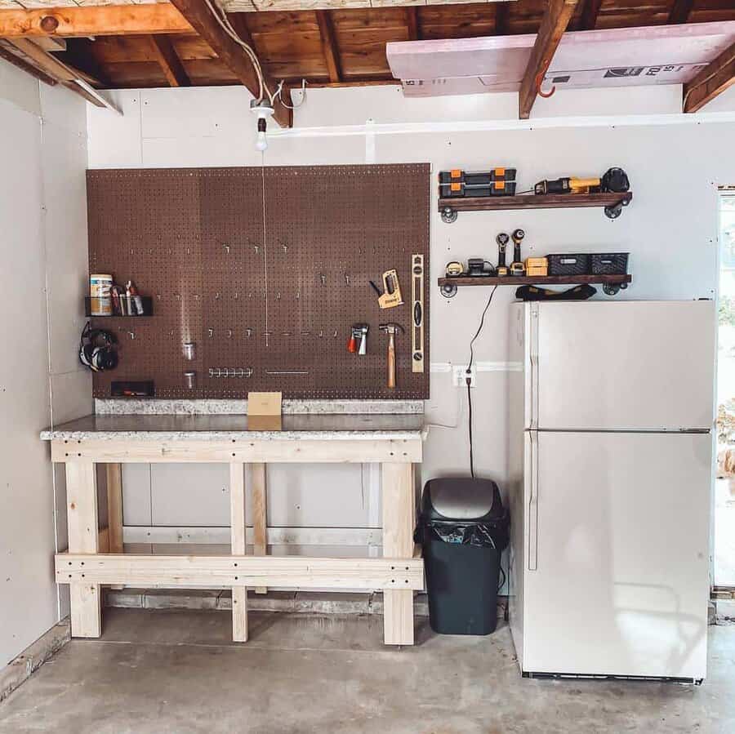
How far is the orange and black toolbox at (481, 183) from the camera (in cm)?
317.2
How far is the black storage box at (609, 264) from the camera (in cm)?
312.3
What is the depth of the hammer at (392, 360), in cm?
335.2
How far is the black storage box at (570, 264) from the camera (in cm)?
315.6
